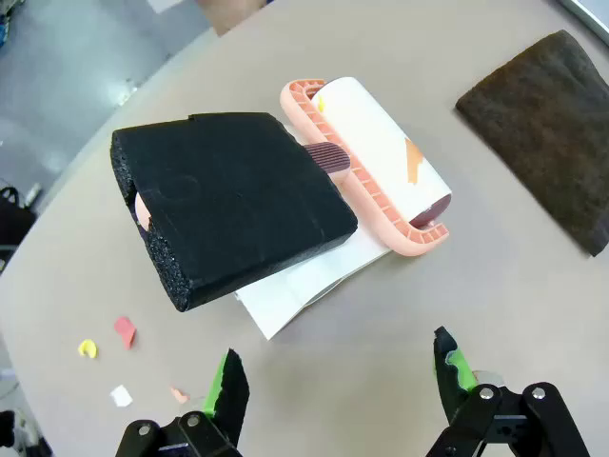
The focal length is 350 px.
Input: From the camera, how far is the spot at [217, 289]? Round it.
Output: Around 11 cm.
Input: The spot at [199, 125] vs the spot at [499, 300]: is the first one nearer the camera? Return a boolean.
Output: true
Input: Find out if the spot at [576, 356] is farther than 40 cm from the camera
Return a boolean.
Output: false
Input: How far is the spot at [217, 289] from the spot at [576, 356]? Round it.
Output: Around 26 cm.
